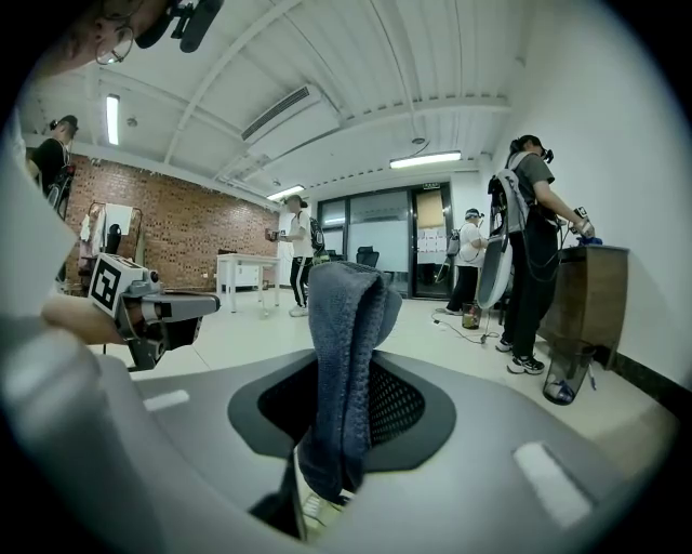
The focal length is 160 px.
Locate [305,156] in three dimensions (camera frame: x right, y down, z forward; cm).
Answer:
(-82.4, -230.1, 283.8)

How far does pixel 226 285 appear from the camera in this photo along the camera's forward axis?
3.233 m

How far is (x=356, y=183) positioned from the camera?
381.6 centimetres

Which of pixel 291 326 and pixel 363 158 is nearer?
pixel 291 326

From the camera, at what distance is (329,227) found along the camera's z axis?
4.500 m

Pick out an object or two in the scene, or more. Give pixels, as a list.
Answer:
- dark blue cloth (348, 347)

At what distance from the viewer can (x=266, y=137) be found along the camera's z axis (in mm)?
2001

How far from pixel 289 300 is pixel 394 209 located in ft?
10.328

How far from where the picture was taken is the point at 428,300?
10.888ft

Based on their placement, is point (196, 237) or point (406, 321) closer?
point (406, 321)

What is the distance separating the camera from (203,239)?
9.618 ft

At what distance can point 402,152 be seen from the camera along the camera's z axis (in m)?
2.697

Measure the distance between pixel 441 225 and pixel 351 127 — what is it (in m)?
2.664

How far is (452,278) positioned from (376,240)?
195.7 cm

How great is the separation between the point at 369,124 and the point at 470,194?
7.918 feet

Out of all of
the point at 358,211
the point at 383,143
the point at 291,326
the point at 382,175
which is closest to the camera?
the point at 291,326

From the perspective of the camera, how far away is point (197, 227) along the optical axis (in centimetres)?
276.2

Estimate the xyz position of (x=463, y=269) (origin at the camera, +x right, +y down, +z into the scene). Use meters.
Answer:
(1.685, -0.013, 2.065)
